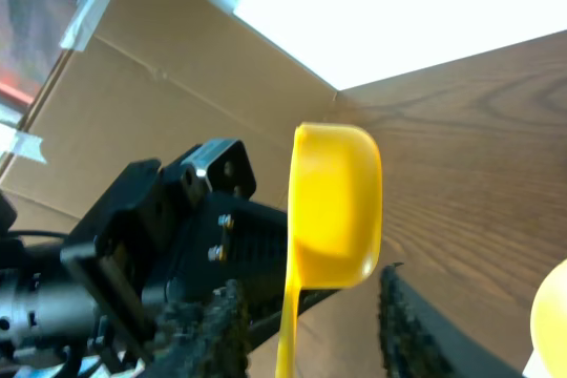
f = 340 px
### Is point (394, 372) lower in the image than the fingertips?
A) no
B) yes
B

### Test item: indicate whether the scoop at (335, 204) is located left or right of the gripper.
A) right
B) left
A

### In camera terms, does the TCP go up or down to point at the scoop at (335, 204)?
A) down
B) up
B

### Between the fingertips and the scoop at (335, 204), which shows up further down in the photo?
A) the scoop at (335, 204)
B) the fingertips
B

